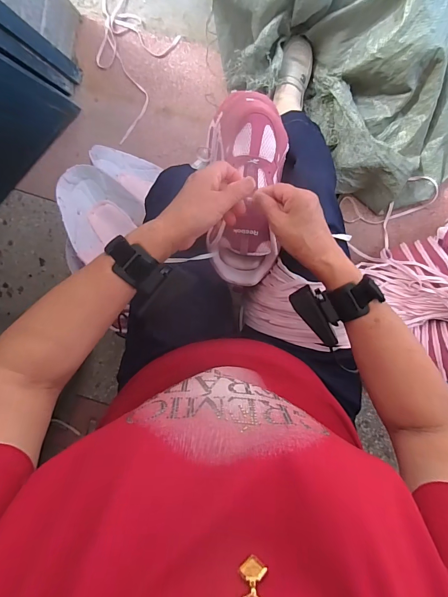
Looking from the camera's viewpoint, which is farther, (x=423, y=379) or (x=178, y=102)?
(x=178, y=102)

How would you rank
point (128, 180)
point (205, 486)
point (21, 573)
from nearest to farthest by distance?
point (21, 573) < point (205, 486) < point (128, 180)

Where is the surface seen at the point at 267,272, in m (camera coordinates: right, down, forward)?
(0.067, -0.043, 0.504)

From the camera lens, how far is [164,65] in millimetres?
820

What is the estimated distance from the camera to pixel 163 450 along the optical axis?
0.750 feet

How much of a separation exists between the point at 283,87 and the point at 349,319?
621 mm

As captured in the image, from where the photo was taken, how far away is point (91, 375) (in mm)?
1056

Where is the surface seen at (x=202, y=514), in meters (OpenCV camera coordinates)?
(-0.011, 0.118, 0.203)

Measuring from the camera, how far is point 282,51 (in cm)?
68.7

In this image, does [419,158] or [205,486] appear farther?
[419,158]

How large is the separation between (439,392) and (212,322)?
0.988 ft

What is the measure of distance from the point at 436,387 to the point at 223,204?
27.0 centimetres

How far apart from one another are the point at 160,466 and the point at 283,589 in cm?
8.8

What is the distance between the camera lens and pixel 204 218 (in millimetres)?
339

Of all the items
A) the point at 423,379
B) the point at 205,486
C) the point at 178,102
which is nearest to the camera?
the point at 205,486

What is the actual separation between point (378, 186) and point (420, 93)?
0.22 meters

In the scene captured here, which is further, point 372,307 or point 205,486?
point 372,307

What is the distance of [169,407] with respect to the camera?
0.27 metres

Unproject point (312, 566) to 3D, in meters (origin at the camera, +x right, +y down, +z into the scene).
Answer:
(0.047, 0.139, 0.195)

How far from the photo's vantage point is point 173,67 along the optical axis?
32.29 inches

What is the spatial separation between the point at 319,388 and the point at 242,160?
0.32 m

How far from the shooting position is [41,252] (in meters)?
0.97

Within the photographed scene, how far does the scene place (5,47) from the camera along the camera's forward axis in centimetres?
63.0
